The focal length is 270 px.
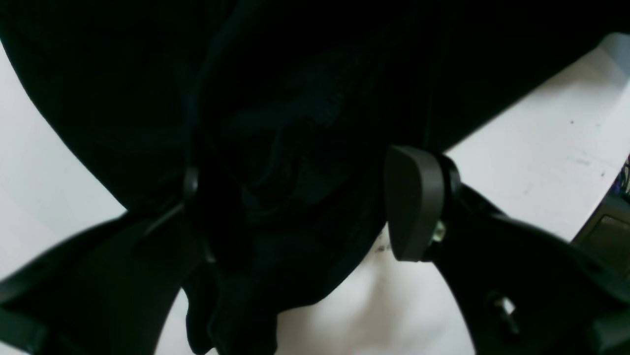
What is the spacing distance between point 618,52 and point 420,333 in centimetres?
19.6

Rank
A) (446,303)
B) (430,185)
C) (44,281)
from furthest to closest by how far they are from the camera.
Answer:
(446,303)
(430,185)
(44,281)

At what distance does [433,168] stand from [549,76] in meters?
0.087

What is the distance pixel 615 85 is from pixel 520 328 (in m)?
0.126

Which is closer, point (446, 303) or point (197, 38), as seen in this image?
point (197, 38)

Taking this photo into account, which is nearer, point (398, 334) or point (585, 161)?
point (585, 161)

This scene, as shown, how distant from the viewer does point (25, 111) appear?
0.531ft

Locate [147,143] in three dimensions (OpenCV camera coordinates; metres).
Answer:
(-0.105, -0.023, 0.163)

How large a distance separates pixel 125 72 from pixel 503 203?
0.727 ft

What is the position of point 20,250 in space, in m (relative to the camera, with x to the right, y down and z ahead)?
(-0.261, 0.061, 0.227)

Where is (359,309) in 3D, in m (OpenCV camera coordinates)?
(0.029, 0.095, 0.197)

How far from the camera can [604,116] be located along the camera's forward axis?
0.121m

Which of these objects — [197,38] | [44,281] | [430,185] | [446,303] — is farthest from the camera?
[446,303]

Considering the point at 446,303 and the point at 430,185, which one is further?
the point at 446,303

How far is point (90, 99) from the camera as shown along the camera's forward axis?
0.514 ft

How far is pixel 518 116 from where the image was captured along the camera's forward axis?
0.126 meters

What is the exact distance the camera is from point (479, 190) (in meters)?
0.146

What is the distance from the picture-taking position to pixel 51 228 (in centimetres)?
20.7

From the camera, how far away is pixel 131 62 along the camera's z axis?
14.4 centimetres

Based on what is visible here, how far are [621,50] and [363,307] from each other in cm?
19.5

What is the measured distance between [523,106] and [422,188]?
8.9cm

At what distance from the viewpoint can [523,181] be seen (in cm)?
14.0

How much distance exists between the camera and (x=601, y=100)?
11.8cm
